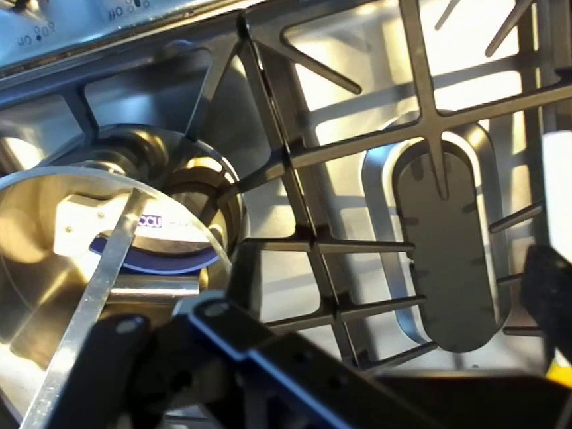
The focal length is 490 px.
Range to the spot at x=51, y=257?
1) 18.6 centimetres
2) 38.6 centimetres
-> 2) 38.6 centimetres
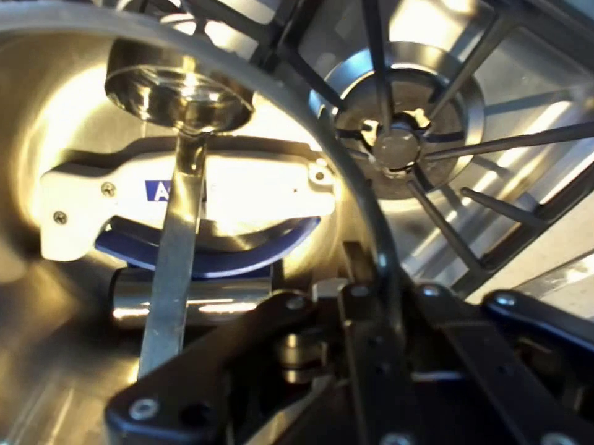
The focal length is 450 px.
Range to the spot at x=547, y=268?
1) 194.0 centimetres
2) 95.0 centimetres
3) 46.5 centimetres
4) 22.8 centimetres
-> 3) 46.5 centimetres
